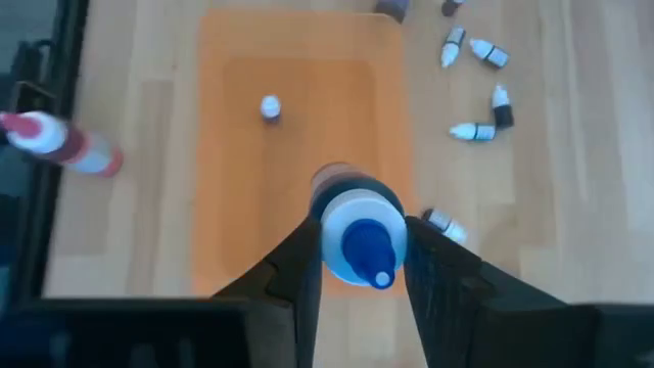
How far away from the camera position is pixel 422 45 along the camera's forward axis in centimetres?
38.7

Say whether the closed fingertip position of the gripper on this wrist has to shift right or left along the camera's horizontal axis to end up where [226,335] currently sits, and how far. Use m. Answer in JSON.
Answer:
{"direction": "left", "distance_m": 0.021}

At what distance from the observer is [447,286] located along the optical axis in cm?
7.0

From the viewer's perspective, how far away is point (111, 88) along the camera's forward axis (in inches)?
13.22

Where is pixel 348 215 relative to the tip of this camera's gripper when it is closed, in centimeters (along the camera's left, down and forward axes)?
(0.4, -0.9, -1.1)

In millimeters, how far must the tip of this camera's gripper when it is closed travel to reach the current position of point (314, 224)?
19

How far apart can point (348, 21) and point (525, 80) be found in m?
0.22

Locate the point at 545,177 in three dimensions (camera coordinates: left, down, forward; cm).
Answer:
(-25.1, -0.7, 38.0)

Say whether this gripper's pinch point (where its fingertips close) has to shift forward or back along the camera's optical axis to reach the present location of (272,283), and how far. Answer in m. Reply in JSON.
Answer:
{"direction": "back", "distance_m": 0.045}

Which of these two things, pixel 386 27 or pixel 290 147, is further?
pixel 386 27

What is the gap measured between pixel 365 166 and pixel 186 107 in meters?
0.20

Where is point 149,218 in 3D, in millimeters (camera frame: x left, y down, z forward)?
(172, 33, 320)

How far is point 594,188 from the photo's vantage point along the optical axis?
386mm

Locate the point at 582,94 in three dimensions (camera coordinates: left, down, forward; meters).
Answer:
(-0.314, -0.110, 0.404)

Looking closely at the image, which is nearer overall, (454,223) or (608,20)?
(454,223)

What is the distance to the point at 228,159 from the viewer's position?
338mm

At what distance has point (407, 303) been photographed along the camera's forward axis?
1.106 ft

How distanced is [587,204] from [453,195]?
16.5 cm

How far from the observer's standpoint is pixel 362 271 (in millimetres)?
87

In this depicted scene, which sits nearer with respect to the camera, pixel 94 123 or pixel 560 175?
pixel 94 123

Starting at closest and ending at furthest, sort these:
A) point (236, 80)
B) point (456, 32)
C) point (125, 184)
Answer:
point (125, 184)
point (236, 80)
point (456, 32)

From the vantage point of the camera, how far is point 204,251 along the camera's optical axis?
321 millimetres

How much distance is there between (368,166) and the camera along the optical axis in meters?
0.36

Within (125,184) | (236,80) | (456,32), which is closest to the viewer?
(125,184)

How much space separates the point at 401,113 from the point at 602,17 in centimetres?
31.2

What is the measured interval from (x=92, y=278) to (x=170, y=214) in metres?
0.09

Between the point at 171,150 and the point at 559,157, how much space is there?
1.420ft
